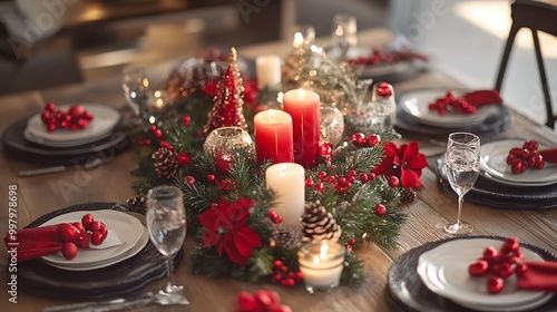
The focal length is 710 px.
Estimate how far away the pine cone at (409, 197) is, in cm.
141.6
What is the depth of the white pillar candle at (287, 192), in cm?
122.6
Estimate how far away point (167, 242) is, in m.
1.106
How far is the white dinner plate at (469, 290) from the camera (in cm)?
111.5
